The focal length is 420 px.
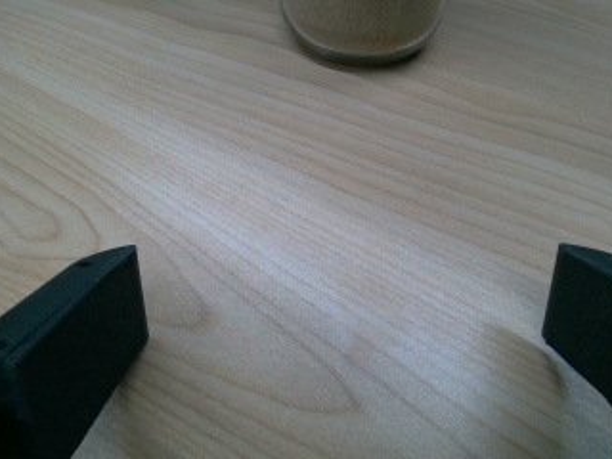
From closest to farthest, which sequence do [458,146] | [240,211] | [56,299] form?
[56,299] → [240,211] → [458,146]

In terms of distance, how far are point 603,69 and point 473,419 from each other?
0.580 feet

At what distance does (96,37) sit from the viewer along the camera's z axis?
7.16 inches

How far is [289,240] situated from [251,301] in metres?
0.02

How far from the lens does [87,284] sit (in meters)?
0.07

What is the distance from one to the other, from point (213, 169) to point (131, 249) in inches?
2.41

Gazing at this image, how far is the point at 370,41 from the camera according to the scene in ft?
0.55

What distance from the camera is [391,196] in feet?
0.43

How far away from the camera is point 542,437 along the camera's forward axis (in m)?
0.09

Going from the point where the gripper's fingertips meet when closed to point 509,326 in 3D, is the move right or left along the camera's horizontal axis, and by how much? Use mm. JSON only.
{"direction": "right", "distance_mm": 43}

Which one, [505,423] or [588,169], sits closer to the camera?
[505,423]

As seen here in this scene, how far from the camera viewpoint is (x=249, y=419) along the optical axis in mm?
89

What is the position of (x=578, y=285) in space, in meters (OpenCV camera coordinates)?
(0.050, 0.010, 0.076)

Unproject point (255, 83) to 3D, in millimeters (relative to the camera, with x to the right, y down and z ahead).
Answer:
(-20, -59, 166)

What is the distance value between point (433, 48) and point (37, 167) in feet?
0.55

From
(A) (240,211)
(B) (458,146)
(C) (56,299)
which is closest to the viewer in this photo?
(C) (56,299)

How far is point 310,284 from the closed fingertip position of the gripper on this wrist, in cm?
1.1

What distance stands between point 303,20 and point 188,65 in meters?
0.05

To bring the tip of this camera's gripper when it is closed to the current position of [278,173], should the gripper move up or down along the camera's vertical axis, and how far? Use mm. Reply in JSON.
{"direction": "up", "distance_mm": 25}

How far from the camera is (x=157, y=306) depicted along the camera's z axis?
10.4 cm

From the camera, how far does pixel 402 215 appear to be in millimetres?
127

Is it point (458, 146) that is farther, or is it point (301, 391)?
point (458, 146)

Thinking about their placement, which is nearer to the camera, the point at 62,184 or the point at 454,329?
the point at 454,329

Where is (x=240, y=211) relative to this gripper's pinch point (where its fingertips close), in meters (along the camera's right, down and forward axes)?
(-0.028, -0.012, 0.012)

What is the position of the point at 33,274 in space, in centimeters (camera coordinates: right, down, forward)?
(-7.1, 1.2, 10.8)

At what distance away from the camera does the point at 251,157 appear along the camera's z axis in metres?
0.14
